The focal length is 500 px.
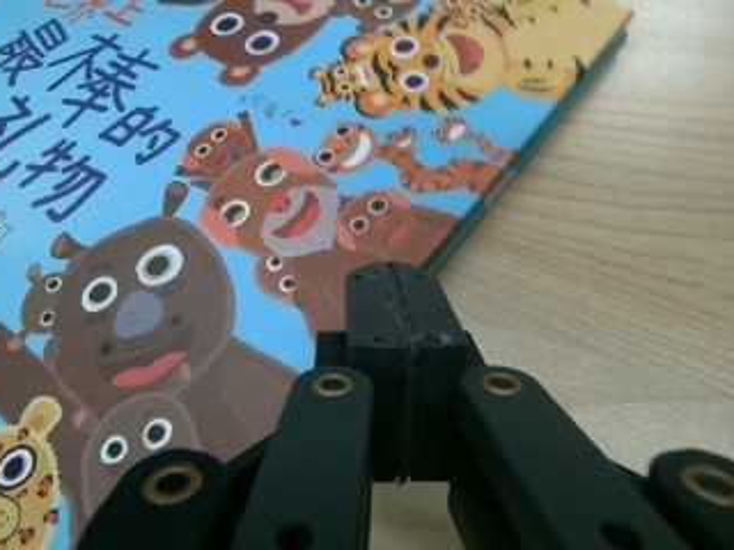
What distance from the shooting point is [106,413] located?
0.092 m

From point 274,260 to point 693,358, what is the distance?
0.298 ft

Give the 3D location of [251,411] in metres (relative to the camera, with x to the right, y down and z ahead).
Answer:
(-0.021, 0.025, 0.091)

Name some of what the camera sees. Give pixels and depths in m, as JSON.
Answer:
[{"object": "blue book", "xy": [90, 230], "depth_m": 0.130}]

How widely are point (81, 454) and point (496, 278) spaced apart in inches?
3.71

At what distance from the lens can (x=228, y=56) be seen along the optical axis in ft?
0.497

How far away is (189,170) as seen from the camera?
0.441ft

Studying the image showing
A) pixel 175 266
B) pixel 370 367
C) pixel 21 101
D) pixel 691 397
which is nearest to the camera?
pixel 370 367

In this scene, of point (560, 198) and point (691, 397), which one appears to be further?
point (560, 198)

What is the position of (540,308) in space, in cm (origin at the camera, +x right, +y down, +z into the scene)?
(3.9, 0.8, 11.5)

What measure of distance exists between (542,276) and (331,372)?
0.219 ft

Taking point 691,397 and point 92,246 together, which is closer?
point 691,397

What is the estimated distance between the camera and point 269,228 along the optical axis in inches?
4.97

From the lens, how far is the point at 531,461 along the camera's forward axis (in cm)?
5.4

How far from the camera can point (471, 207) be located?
0.124 meters

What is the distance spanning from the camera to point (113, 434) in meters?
0.090

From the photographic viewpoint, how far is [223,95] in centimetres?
14.5

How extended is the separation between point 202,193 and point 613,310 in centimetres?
10.4
